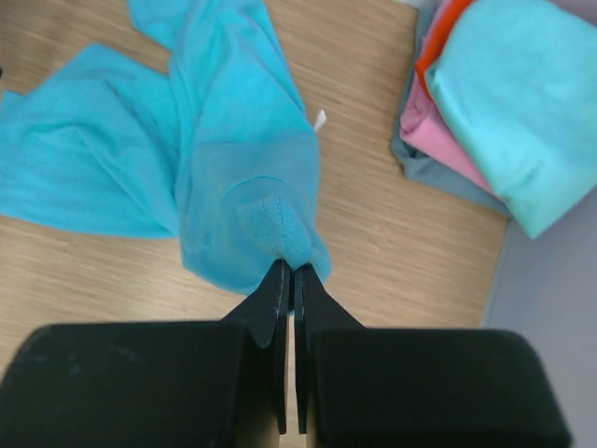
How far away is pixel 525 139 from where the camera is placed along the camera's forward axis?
14.94 inches

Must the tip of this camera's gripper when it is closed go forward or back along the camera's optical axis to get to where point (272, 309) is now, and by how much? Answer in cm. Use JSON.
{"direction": "back", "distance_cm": 5.8}

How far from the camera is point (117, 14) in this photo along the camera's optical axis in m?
0.404

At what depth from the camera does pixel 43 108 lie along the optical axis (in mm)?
380

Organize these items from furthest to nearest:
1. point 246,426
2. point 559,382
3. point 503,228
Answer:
point 503,228 > point 559,382 > point 246,426

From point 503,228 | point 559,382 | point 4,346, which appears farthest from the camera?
point 503,228

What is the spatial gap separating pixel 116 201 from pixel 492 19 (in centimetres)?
45.8

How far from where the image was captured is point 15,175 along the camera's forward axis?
375mm

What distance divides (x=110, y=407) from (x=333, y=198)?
43.3 cm

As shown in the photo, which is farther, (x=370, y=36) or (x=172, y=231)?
(x=370, y=36)

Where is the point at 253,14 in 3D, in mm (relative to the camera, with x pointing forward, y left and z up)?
(420, 54, 242)

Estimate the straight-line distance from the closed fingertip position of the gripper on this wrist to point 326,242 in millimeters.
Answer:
308

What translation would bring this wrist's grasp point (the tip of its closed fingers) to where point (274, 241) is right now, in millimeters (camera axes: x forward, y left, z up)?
(-3, 7, 11)

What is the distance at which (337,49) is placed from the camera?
0.460 meters

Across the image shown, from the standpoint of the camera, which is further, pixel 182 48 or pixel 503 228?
pixel 503 228

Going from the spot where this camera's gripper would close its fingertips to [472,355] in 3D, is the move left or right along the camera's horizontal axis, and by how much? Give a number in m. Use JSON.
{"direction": "right", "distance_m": 0.018}

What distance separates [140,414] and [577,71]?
20.49 inches

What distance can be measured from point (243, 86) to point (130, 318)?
28.8 centimetres

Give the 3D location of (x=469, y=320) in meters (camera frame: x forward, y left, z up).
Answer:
(0.500, -0.234, -0.133)

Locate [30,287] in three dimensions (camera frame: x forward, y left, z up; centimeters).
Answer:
(38.3, 28.6, -6.8)

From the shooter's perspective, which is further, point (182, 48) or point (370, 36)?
point (370, 36)

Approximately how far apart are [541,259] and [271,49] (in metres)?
0.442

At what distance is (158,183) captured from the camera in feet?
1.280

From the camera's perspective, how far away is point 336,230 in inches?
18.04

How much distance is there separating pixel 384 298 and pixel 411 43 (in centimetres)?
33.9

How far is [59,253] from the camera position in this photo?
0.390 meters

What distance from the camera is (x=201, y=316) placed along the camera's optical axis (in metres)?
0.422
